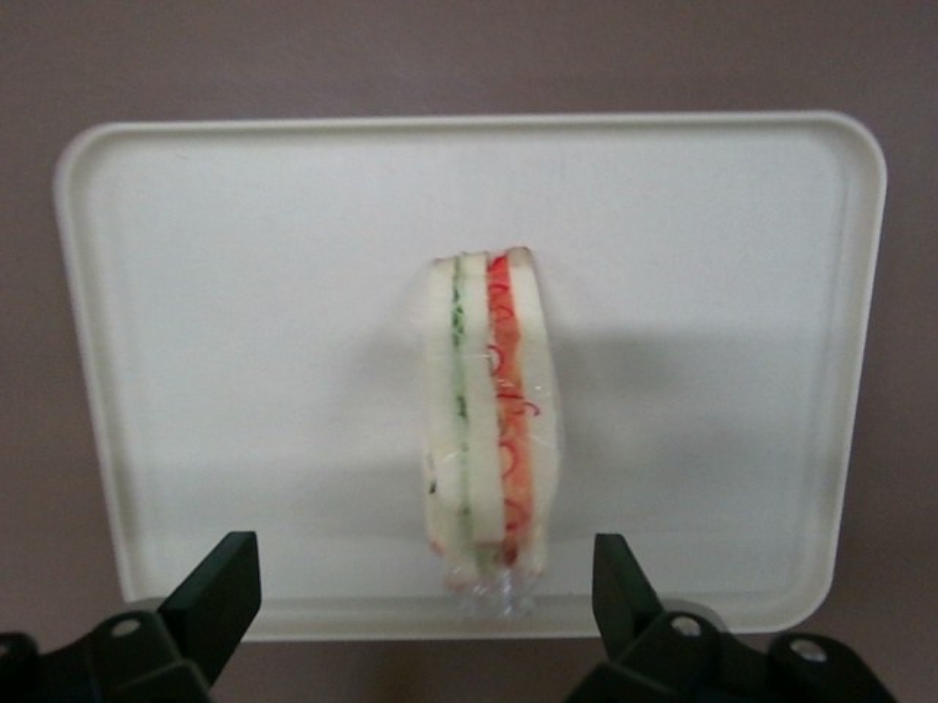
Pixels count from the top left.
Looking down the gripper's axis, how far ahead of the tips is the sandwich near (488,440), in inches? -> 2.1 inches
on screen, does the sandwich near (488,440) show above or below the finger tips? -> above
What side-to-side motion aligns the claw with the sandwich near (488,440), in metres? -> 0.018 metres to the right
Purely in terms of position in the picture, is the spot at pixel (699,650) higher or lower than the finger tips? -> lower
